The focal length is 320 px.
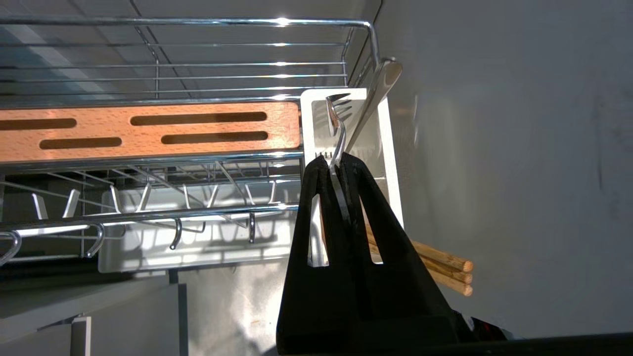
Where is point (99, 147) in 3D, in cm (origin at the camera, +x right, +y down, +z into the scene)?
(-17.5, -2.7, 26.0)

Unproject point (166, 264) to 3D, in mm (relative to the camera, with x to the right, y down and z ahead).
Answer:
(-282, 156, 608)

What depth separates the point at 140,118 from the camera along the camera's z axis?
267 millimetres

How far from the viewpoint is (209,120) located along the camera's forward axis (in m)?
0.27

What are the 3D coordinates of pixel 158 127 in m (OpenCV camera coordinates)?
(-0.129, -0.045, 0.266)

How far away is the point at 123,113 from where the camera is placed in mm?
263

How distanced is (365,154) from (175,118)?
0.547 feet

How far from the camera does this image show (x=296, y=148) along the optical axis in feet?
0.89

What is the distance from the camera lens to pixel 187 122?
0.27 metres

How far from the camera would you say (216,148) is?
0.886 feet

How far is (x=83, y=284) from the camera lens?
1.897ft

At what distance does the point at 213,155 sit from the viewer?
0.27m

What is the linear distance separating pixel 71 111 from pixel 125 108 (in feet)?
0.14

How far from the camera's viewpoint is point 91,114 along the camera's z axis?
260 mm

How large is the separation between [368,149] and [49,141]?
265mm
